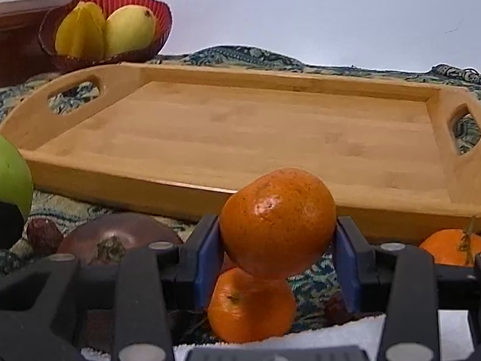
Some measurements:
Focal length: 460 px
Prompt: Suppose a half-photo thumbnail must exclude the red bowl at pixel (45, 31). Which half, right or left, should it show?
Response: Right

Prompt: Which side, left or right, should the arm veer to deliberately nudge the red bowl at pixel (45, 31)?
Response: Left

